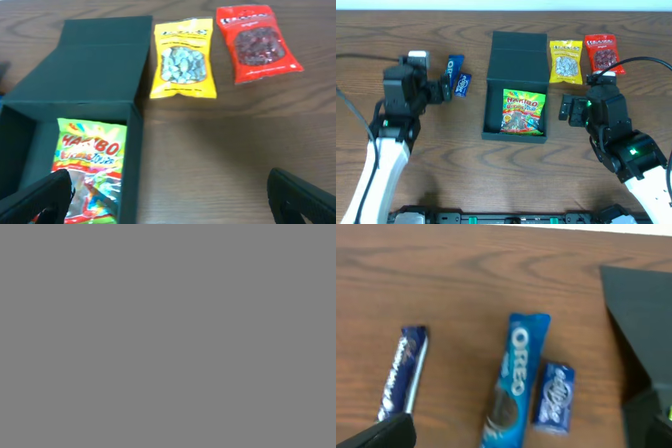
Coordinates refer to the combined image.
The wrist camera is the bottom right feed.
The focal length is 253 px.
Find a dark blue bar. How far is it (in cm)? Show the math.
Position in the image: (402, 373)
Opposite edges: (389, 371), (418, 378)
Size in the image = √((418 - 389)² + (378 - 371)²) = 30 px
Actual size ≈ 3.3 cm
Distance from the camera = focal length · actual size / size in the image = 253 · 3.3 / 30 = 27.8 cm
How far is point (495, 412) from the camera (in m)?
0.262
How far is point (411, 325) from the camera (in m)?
0.343
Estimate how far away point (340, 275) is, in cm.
37.2
